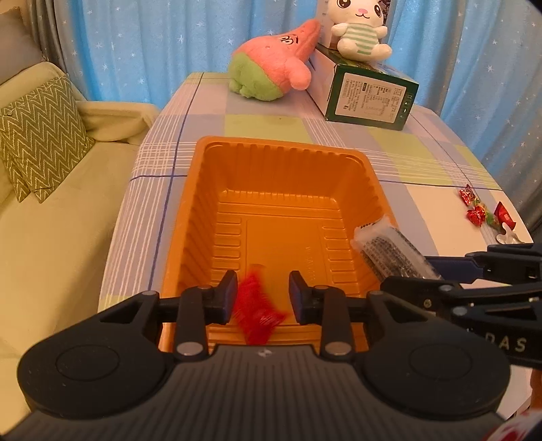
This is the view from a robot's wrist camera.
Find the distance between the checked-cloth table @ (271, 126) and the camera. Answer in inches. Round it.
The checked-cloth table @ (271, 126) sits about 17 in away.

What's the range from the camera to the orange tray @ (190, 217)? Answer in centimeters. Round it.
Depth: 21 cm.

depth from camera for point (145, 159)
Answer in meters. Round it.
Approximately 0.35 m.

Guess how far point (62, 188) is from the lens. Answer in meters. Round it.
Looks like 0.72 m.

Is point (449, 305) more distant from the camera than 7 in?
No

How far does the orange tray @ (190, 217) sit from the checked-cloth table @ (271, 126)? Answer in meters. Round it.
Around 0.29 m.

